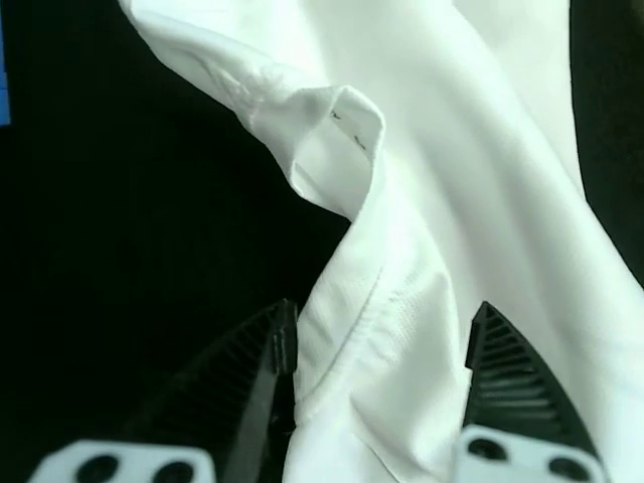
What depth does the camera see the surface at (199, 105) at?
187 millimeters.
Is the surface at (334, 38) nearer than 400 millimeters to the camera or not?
Yes.
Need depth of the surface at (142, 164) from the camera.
189 millimeters.
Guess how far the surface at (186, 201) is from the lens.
190 millimeters.
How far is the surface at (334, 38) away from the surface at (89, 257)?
133 millimeters.
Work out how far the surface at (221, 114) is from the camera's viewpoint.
188 millimeters.
